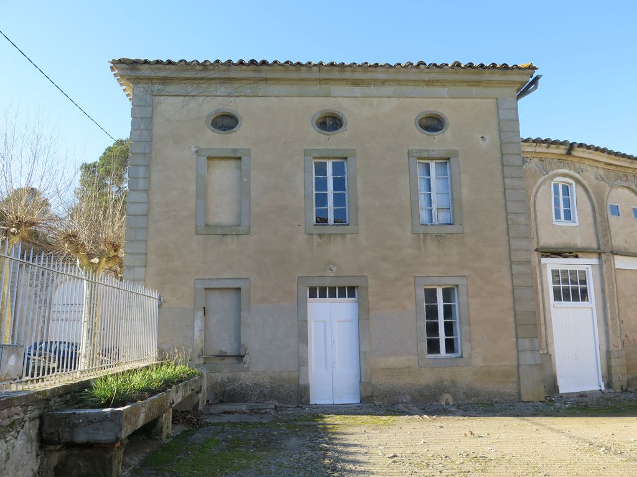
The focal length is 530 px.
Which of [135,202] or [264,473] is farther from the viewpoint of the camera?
[135,202]

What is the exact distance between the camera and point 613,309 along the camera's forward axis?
38.3 ft

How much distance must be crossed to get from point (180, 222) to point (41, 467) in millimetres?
5866

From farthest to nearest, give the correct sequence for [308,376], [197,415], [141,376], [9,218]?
[9,218]
[308,376]
[197,415]
[141,376]

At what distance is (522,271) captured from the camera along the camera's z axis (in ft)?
33.3

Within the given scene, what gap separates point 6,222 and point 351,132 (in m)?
7.65

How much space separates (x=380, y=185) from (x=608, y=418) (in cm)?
549

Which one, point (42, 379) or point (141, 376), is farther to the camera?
point (141, 376)

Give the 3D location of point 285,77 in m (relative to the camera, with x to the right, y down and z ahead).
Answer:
(-0.65, -3.15, 10.40)

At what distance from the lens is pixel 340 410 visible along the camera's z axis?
8.94 meters

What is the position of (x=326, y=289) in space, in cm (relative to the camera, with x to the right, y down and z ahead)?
(16, 95, 995)

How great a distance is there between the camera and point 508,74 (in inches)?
420

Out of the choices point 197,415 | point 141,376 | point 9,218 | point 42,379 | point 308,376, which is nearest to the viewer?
point 42,379

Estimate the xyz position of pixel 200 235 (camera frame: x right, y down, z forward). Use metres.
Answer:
(-2.18, -0.06, 9.83)

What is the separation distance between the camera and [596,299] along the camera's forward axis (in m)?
11.6

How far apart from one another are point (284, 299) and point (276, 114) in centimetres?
362

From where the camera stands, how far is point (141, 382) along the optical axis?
6.01 m

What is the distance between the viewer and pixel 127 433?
4.73 meters

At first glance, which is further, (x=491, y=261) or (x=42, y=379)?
(x=491, y=261)

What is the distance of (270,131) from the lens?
406 inches

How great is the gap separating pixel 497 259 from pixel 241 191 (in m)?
5.09

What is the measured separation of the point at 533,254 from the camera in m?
11.2

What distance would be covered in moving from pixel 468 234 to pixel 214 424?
577cm
